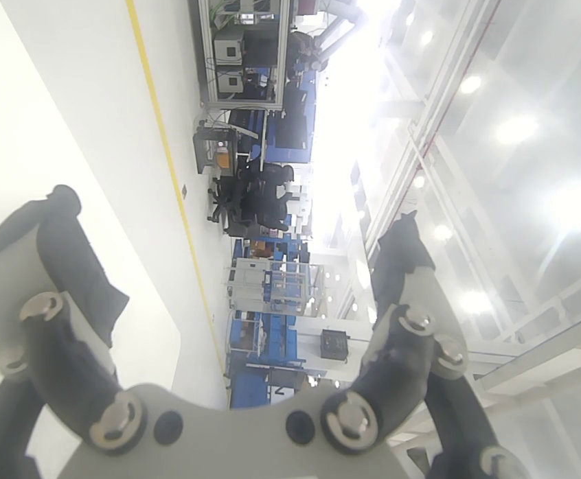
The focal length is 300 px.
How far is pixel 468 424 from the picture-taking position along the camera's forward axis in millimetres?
88

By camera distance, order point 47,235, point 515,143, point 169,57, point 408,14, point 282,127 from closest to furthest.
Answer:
point 47,235 → point 169,57 → point 282,127 → point 515,143 → point 408,14

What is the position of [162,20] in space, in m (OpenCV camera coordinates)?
(-0.900, -1.544, 1.889)

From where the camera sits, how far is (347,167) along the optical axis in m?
6.731

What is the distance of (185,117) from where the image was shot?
2.668 metres

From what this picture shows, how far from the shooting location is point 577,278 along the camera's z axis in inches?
157.79

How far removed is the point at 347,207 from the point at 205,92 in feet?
15.145

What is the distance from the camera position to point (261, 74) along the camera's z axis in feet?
10.105

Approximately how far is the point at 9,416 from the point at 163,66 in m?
2.480

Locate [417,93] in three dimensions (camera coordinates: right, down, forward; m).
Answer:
(2.382, -2.870, 6.151)

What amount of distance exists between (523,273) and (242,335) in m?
4.486

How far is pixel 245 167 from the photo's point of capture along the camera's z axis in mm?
3749

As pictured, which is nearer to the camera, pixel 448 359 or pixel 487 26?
pixel 448 359

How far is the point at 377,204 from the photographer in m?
7.205

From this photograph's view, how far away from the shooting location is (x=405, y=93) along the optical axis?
6.201m

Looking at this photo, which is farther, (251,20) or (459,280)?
(459,280)

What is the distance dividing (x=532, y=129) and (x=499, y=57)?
4.472 feet

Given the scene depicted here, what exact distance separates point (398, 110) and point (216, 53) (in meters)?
4.504

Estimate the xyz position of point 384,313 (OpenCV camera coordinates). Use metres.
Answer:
(0.027, 0.021, 0.102)

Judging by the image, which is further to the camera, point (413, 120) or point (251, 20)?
point (413, 120)

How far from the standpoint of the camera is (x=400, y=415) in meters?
0.079

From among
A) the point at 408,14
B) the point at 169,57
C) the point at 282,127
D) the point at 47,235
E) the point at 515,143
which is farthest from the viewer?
the point at 408,14

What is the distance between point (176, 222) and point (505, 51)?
5361mm
